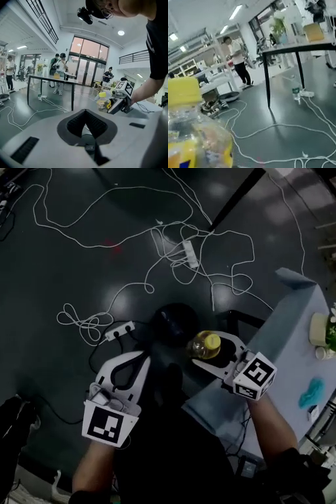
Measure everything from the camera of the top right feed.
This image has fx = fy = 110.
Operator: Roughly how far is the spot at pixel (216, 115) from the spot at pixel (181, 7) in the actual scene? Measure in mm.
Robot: 2784 millimeters
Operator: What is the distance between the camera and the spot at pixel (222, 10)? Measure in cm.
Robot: 410 centimeters
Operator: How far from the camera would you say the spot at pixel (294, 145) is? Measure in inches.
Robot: 38 inches
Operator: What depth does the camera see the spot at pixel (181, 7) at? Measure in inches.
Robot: 92 inches
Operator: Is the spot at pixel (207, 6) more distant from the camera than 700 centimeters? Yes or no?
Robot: no
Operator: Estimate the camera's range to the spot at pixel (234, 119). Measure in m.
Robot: 1.58 meters
